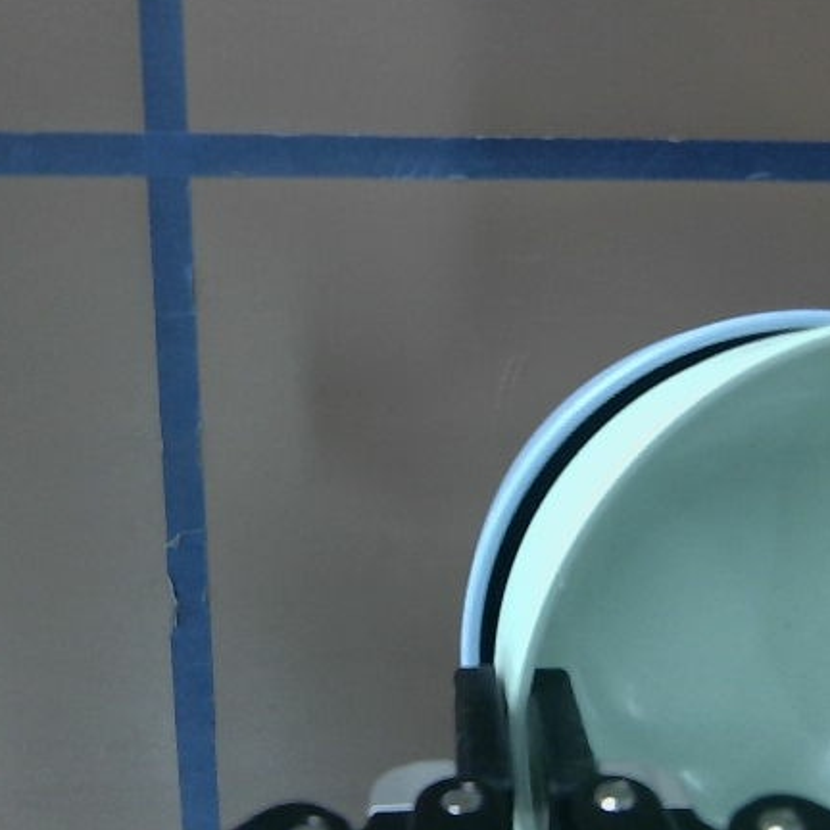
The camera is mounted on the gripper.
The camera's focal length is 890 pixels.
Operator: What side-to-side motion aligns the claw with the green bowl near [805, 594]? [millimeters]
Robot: Looks like 65 millimeters to the right.
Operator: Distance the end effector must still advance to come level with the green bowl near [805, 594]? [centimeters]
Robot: Estimated 3 centimeters.
